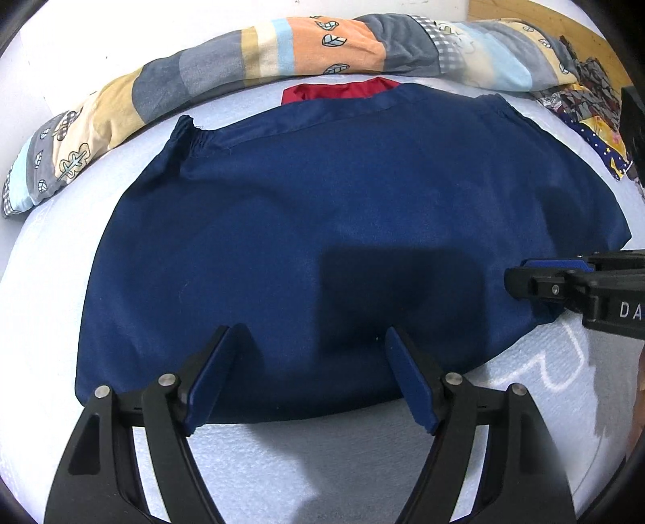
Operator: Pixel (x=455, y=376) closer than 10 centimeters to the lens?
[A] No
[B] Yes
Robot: [B] Yes
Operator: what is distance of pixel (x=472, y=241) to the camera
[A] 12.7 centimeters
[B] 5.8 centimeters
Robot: [A] 12.7 centimeters
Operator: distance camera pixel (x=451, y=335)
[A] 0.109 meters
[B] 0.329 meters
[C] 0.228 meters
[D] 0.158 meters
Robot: [A] 0.109 meters
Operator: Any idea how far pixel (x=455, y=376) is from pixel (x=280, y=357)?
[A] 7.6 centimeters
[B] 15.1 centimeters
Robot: [A] 7.6 centimeters
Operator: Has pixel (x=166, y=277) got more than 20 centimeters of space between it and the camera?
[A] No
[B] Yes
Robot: [A] No
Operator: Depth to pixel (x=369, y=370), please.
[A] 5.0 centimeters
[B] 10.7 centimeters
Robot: [B] 10.7 centimeters
